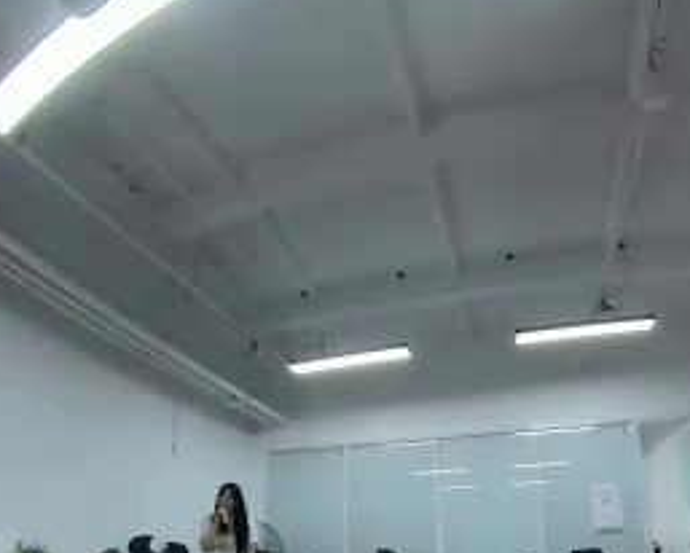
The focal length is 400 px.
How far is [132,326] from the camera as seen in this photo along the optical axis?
3.054 meters

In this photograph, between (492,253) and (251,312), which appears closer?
(492,253)

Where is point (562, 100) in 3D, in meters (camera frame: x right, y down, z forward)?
(1.387, -1.273, 2.636)

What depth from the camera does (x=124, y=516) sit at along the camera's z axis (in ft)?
9.583

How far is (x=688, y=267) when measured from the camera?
317.3cm

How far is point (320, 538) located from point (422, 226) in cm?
344.7

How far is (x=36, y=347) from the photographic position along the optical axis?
2.888 meters

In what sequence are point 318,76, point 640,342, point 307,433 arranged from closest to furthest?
point 318,76 < point 640,342 < point 307,433

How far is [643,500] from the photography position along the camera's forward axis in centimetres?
285.1

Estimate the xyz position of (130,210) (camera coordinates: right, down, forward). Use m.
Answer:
(-1.838, -0.651, 3.562)

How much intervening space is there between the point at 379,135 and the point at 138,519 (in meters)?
3.714

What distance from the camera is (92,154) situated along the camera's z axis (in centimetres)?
306.7

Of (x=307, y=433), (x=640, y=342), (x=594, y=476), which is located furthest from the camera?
(x=307, y=433)

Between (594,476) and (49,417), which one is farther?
(594,476)

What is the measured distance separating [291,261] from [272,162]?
1.116 m

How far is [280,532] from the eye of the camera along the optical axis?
407.6 centimetres

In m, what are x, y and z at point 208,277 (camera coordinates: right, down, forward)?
(-1.409, -0.030, 4.303)

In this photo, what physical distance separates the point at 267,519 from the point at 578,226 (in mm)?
4618

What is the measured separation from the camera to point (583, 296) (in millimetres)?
3912

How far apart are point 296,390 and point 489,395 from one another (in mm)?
2505

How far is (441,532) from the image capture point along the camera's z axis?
11.176ft

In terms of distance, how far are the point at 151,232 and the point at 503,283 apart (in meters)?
3.227

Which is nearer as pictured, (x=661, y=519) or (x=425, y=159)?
(x=425, y=159)
